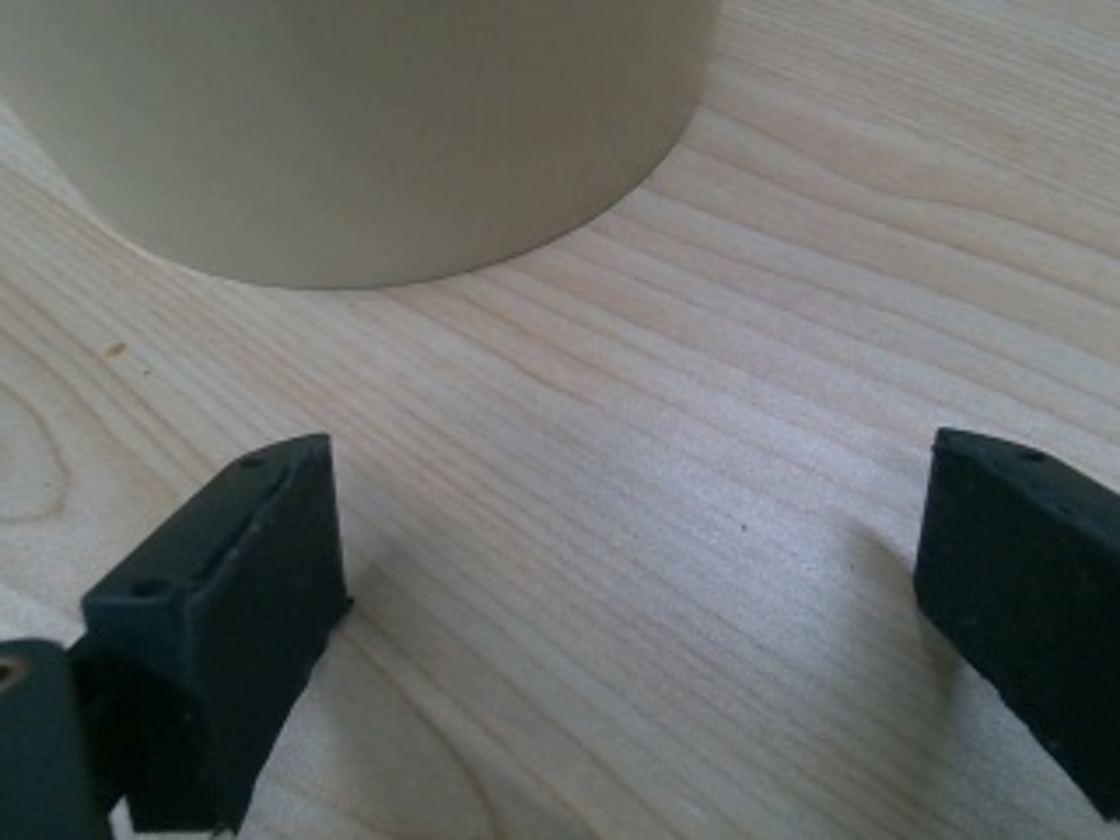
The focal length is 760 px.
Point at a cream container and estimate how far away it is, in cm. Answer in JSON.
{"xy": [348, 120], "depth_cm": 9.8}
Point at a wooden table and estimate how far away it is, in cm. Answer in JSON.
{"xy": [803, 299], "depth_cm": 12.6}
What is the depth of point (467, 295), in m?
0.127
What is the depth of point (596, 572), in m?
0.104
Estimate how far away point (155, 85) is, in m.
0.094
